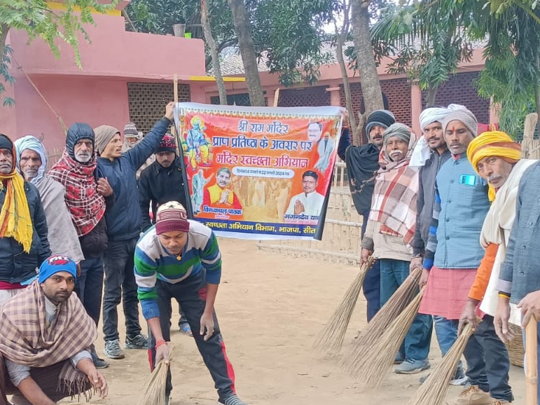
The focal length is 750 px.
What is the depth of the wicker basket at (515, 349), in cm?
483.2
